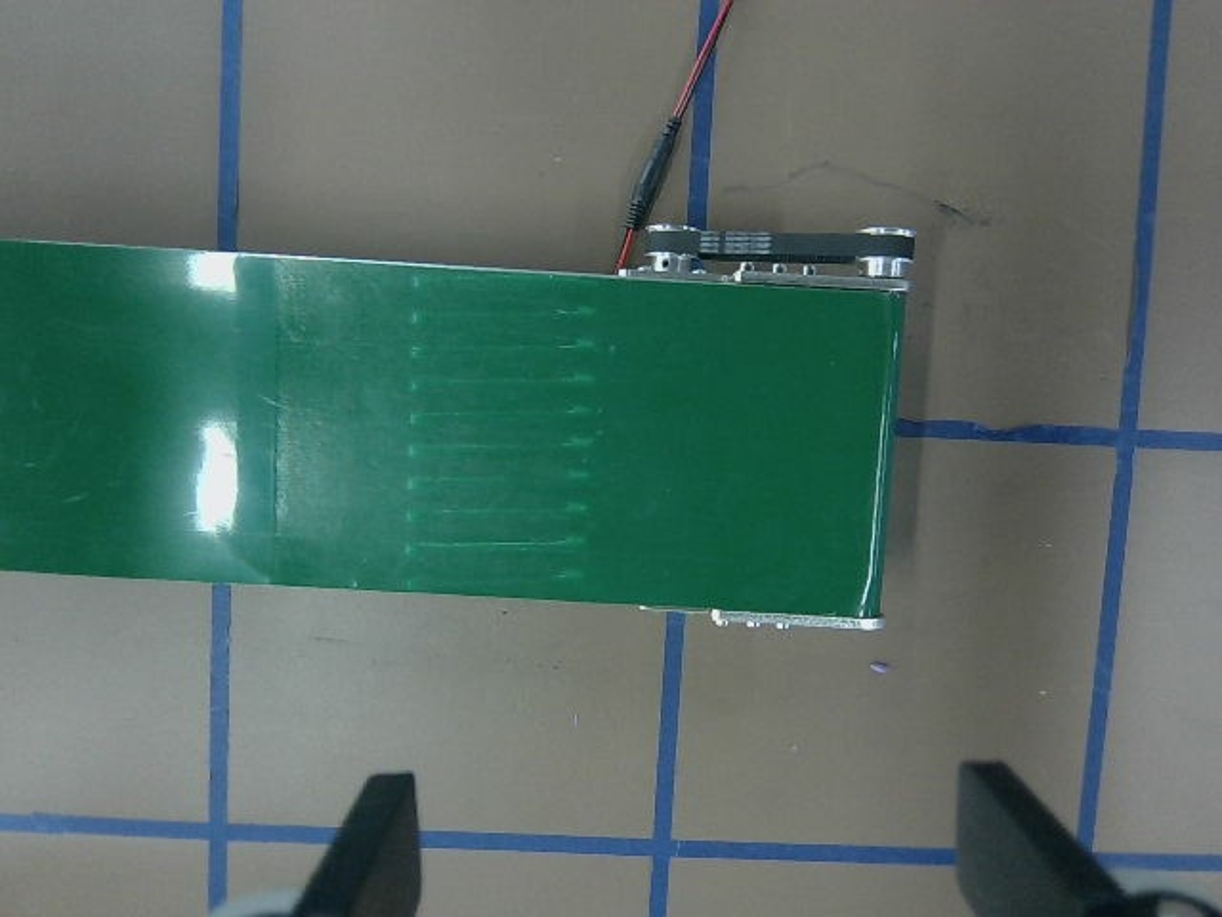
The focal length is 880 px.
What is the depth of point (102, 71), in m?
0.448
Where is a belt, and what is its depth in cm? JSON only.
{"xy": [573, 440], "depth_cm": 40.2}
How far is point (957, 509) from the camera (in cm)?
48.0
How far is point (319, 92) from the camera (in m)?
0.451
